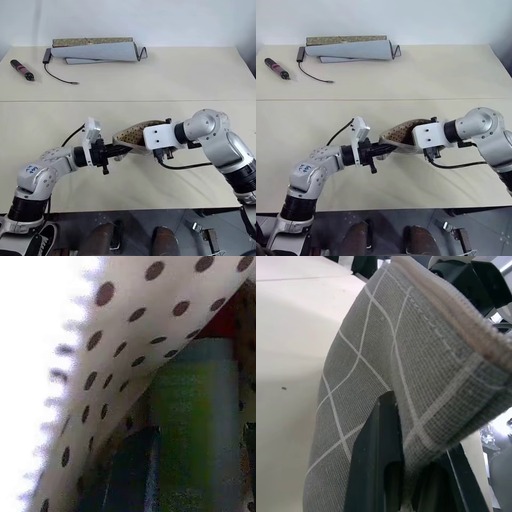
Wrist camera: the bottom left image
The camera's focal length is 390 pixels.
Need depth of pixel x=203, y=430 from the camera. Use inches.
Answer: 3.8in
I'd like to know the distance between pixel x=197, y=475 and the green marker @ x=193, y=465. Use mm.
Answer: 3mm
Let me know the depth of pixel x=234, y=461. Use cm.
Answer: 9.7cm
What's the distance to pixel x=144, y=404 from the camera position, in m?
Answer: 0.110m
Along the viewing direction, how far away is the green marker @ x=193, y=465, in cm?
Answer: 9.9cm
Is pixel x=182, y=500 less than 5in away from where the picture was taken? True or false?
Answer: true
